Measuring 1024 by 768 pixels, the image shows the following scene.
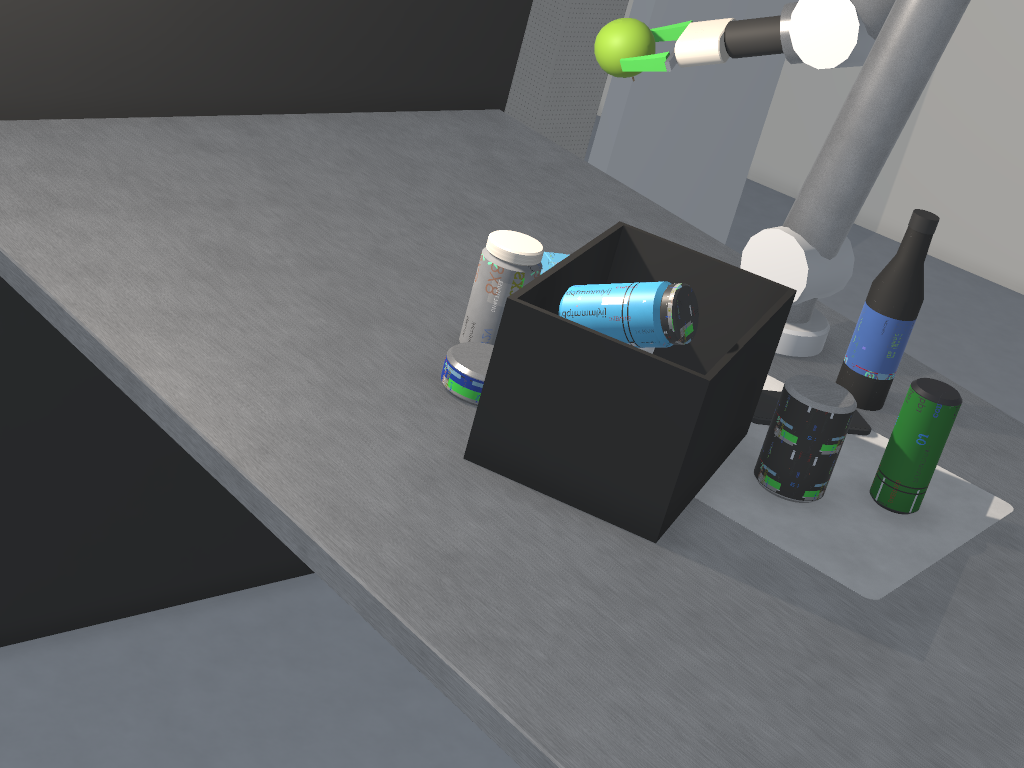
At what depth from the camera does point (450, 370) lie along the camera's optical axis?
1.792 meters

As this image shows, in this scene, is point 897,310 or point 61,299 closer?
point 61,299

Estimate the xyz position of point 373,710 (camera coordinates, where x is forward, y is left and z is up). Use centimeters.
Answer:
(266.3, 20.7, -48.7)

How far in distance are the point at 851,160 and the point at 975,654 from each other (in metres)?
0.647

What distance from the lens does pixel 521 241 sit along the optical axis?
186.4 cm

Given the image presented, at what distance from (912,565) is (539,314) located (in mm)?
446

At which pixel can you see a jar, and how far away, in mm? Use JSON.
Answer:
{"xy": [635, 311], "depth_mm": 1628}

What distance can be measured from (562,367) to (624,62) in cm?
69.9

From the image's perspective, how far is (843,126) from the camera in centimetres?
201.0

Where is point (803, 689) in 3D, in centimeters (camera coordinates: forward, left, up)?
(147.6, -24.1, -25.2)

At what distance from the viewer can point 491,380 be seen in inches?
64.82

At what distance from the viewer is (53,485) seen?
2.494 m

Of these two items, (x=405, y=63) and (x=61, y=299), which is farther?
(x=405, y=63)

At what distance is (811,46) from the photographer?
2.079 metres

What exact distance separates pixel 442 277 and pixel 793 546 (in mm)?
581

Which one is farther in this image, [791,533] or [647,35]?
[647,35]

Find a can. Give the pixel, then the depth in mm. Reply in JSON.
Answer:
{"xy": [804, 438], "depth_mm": 1743}

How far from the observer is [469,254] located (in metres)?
2.152

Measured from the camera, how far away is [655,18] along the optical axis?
3863mm
